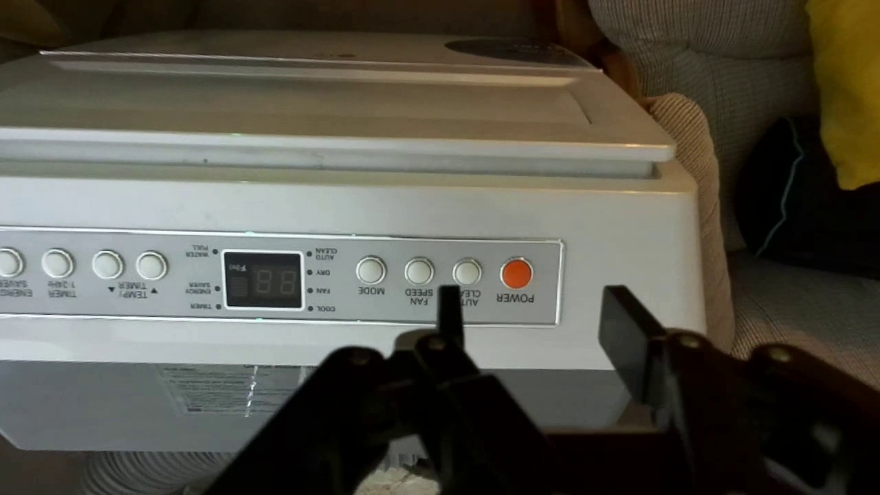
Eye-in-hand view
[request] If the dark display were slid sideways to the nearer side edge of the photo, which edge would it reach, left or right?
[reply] left
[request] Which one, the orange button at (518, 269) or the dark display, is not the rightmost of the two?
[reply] the dark display
